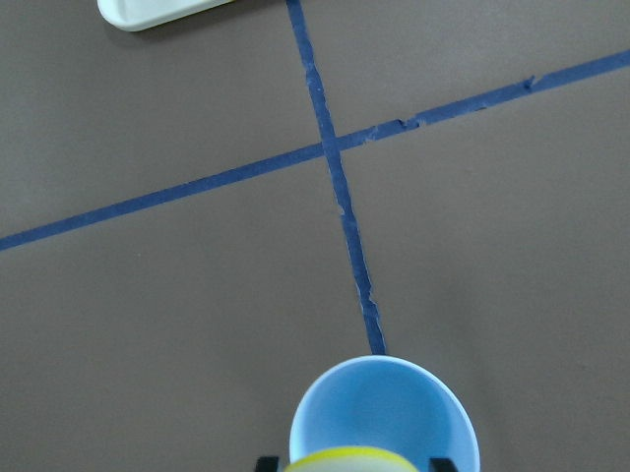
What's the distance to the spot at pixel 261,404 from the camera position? 28cm.
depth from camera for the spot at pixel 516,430 25cm.
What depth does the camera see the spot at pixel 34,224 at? 34cm.
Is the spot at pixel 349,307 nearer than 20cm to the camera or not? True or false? False.
